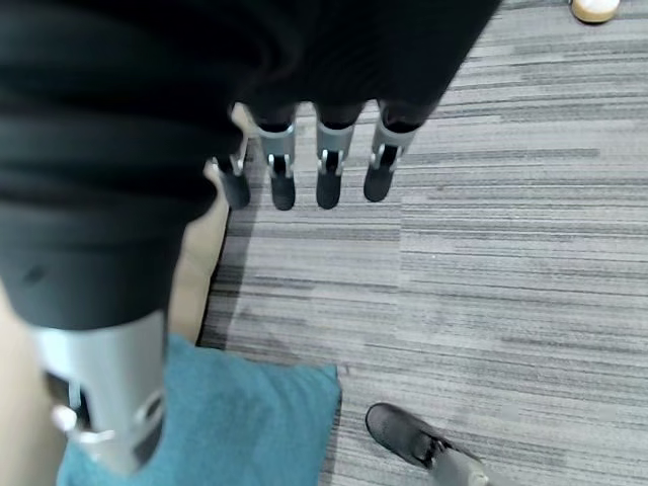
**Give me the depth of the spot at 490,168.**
I'd say 24.3 inches.

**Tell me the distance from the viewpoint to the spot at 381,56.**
Roughly 2.8 inches from the viewpoint.

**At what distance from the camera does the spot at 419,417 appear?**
Around 20.1 inches.

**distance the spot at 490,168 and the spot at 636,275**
Close to 11.3 inches.

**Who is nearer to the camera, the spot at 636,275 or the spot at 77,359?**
That would be the spot at 77,359.

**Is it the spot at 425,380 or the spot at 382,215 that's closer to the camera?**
The spot at 425,380 is nearer the lens.

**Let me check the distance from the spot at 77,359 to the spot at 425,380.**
About 21.6 inches.

